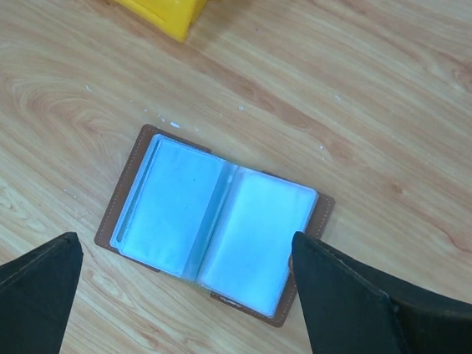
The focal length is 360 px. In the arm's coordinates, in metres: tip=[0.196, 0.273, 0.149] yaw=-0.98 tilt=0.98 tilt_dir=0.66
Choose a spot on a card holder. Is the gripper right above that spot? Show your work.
Card holder: pixel (211, 222)
Going straight down, the gripper lands at: (196, 239)
Error right in the picture ~ 0.011 m
Error up in the picture ~ 0.013 m
Picture right, in the arm's axes = (cos(yaw), sin(yaw)) = (cos(-0.98), sin(-0.98)) = (0.557, -0.830)
Picture up, in the arm's axes = (-sin(yaw), cos(yaw)) = (0.830, 0.557)
Move = error right * picture right + error up * picture up = 0.011 * (0.557, -0.830) + 0.013 * (0.830, 0.557) = (0.017, -0.002) m
Goal = tip + move = (0.196, 0.273) + (0.017, -0.002) = (0.213, 0.271) m
Distance to move = sqrt(0.017**2 + (-0.002)**2) = 0.017 m
Lined up (within 0.02 m)? 0.017 < 0.02, so yes
